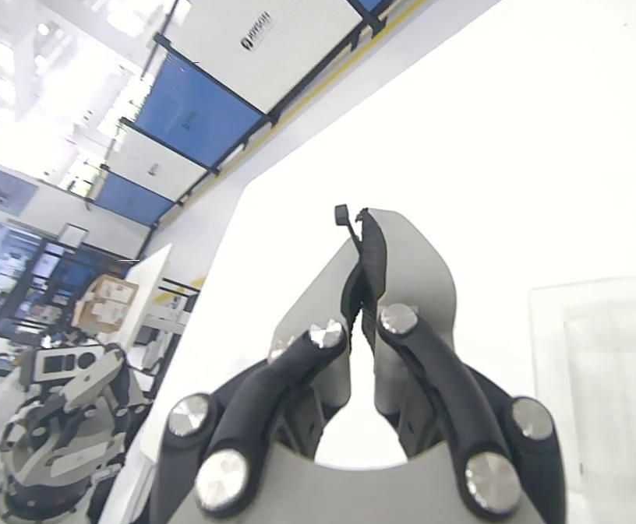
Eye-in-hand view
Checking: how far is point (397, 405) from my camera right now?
It's 92mm away.

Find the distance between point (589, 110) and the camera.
Point (589, 110) sits about 225mm away.

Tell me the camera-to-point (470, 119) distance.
Maybe 333mm.

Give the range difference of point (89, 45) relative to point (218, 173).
913mm more distance.

